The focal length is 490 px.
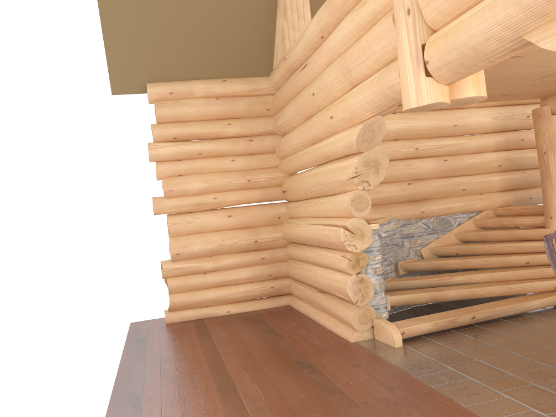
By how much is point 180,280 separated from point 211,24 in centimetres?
457

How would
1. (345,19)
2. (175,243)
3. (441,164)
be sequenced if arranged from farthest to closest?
(175,243) → (441,164) → (345,19)

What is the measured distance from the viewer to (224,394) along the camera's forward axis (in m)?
5.06

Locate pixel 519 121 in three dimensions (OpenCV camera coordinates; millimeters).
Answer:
(4171, -1495, 8457)

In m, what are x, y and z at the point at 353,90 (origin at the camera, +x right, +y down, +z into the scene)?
(0.88, -1.38, 5.71)

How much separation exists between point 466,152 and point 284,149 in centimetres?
312

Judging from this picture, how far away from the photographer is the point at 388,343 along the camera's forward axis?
6.14 metres

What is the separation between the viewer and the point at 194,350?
6.86 metres

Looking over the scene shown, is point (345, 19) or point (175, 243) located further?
point (175, 243)

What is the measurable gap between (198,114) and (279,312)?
12.8 feet

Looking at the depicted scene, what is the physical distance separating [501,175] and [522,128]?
3.18 ft

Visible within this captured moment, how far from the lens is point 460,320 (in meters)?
6.39

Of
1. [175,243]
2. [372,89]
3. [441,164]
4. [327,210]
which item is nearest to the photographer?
[372,89]

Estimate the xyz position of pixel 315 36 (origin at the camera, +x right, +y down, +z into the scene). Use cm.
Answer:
(52, -240, 681)

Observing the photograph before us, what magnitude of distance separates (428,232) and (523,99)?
2.49 meters

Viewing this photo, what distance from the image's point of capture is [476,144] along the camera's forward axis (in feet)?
27.2

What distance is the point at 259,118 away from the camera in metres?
9.30

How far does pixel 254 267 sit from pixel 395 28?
5.78 m

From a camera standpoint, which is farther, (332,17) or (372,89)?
(332,17)

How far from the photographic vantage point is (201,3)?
27.1 ft

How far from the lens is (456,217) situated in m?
8.34

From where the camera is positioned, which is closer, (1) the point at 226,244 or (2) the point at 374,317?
(2) the point at 374,317

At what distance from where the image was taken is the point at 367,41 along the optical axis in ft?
16.7
